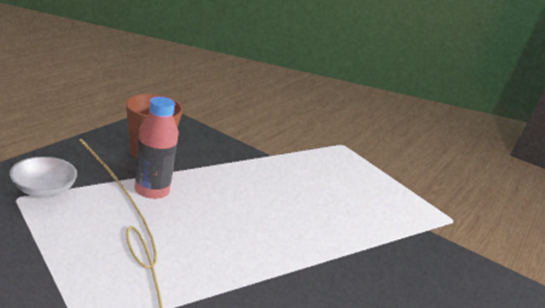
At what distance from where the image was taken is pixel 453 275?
695mm

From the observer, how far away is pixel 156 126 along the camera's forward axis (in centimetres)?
65.2

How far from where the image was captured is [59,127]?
6.926ft

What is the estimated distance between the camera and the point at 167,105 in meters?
0.650

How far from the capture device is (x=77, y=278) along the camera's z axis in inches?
20.94

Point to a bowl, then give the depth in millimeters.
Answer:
(44, 176), 673 millimeters

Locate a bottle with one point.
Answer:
(156, 150)

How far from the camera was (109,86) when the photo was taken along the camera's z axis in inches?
101.65

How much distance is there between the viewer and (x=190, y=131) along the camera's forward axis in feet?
2.942

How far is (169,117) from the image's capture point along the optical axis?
0.659m
